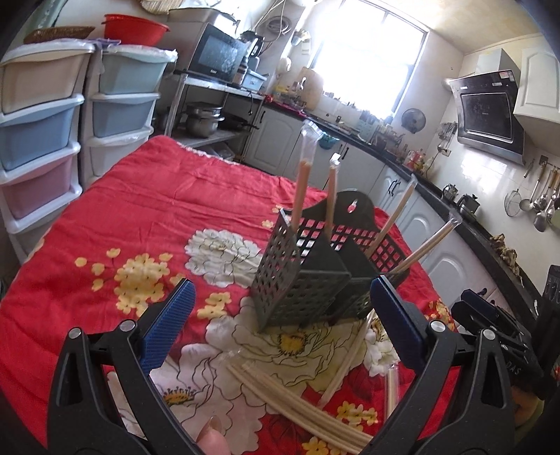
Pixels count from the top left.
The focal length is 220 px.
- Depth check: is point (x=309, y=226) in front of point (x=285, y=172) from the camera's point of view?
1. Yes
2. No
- 1
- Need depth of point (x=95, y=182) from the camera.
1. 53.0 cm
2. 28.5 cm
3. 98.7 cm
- 2
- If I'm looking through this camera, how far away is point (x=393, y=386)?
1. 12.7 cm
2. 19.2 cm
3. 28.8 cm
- 2
